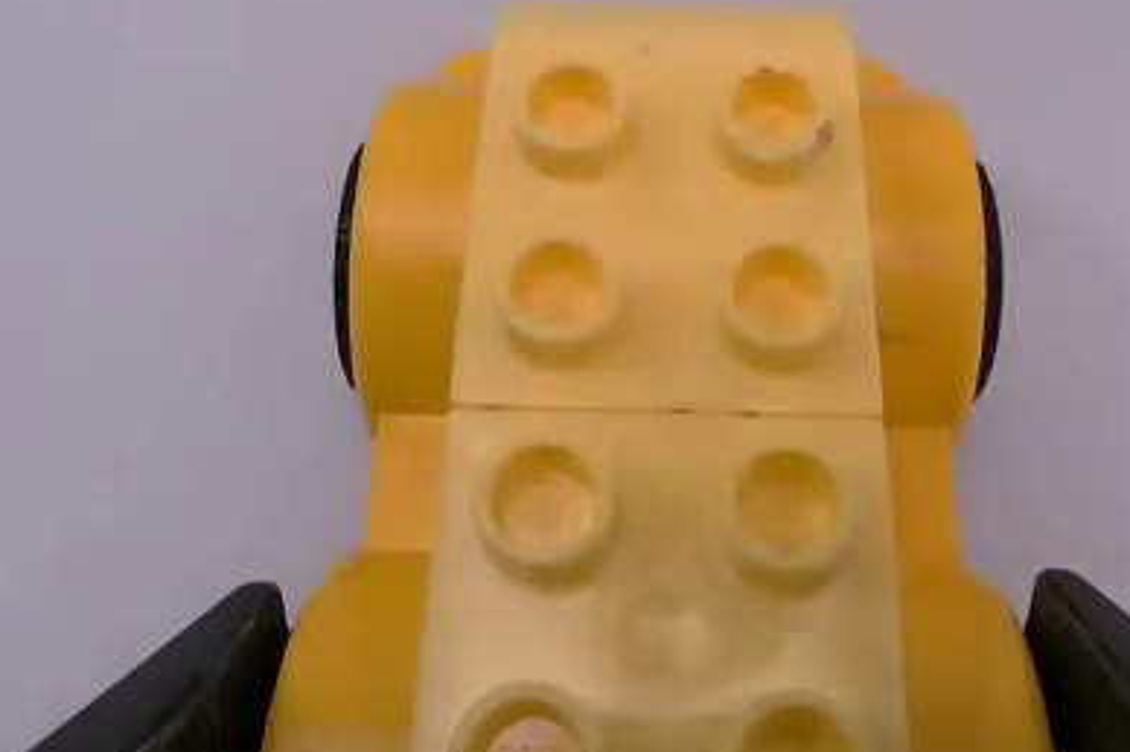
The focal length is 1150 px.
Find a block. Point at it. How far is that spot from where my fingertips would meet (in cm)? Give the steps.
Where the fingertips would meet: pixel (661, 645), depth ≈ 9.5 cm
Block: pixel (665, 715), depth ≈ 7.5 cm
Ahead = object depth - fingertip depth = 7.5 - 9.5 = -2.0 cm
Right of the fingertips ≈ 0.0 cm
Down from the fingertips ≈ -0.3 cm
Straight-line distance = √(ahead² + right² + down²) = √((-2.0)² + 0.0² + (-0.3)²) = 2.0 cm
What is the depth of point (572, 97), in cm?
9.7
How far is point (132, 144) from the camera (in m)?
0.14
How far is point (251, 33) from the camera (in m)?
0.14
